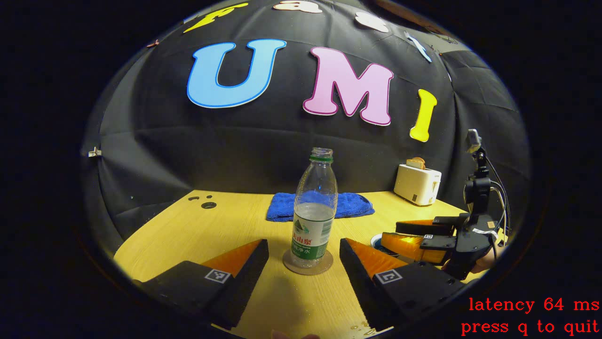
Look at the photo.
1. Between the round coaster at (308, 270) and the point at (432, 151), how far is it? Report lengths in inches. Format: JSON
{"result_in": 33.7}
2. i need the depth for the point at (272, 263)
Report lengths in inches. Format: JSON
{"result_in": 8.1}
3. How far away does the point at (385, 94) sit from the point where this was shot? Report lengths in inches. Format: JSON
{"result_in": 17.5}
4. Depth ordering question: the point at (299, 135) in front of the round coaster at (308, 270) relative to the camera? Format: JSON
{"result": false}
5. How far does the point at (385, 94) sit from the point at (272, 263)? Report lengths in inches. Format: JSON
{"result_in": 26.1}
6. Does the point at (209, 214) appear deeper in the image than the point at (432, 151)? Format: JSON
{"result": false}
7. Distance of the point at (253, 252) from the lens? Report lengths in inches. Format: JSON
{"result_in": 4.4}
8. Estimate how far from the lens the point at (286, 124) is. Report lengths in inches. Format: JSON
{"result_in": 17.2}
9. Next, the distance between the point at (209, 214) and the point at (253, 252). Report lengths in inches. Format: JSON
{"result_in": 12.4}
